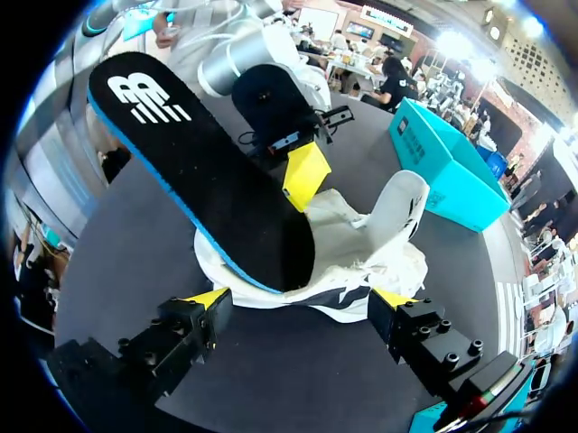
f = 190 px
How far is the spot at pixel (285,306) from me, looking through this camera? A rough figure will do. The spot at pixel (285,306) sits about 21cm away.
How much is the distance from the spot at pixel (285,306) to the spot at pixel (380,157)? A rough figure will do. approx 41cm
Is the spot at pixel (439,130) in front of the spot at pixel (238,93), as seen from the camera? No
